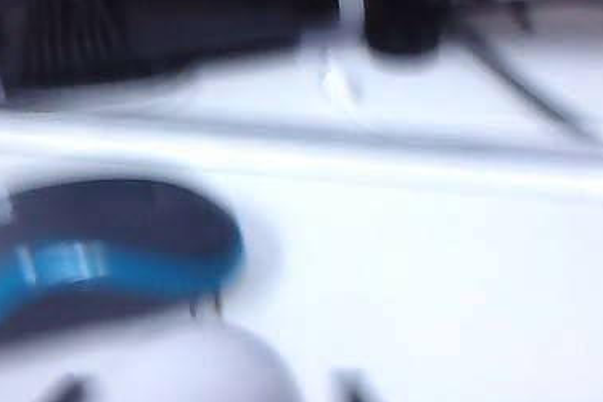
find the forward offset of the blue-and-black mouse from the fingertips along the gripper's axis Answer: 81 mm
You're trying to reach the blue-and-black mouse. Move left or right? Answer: Left
